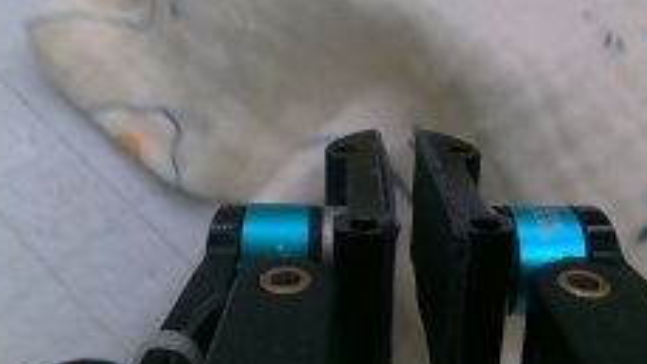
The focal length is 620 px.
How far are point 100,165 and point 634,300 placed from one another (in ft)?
0.357

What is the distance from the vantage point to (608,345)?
0.060m

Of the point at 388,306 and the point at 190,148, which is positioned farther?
the point at 190,148

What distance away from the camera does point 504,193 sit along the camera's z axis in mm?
113

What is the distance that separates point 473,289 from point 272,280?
0.026 metres

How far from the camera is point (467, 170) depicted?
0.092m

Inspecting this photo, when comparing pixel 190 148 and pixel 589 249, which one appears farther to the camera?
pixel 190 148

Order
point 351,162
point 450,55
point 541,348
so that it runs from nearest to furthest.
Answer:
point 541,348 < point 351,162 < point 450,55

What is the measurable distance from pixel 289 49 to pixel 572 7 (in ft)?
0.268

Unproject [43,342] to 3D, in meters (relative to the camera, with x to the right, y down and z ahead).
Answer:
(-0.052, 0.030, 0.117)

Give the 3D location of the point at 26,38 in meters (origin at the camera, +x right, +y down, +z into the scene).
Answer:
(-0.073, -0.035, 0.150)

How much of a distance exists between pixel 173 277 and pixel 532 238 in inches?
2.87

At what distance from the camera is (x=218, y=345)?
6.0 centimetres

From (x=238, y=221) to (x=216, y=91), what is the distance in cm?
5.4

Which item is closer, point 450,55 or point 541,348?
point 541,348

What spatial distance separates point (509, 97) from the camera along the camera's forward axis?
0.378ft

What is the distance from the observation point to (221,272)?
0.080 meters

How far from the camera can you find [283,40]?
0.420ft

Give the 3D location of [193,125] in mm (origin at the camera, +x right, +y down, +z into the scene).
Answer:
(-27, -12, 128)

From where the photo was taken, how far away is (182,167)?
0.124 meters

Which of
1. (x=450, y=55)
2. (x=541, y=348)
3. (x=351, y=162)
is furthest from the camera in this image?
(x=450, y=55)

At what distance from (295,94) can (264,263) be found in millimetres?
60

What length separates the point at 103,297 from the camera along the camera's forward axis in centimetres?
12.1
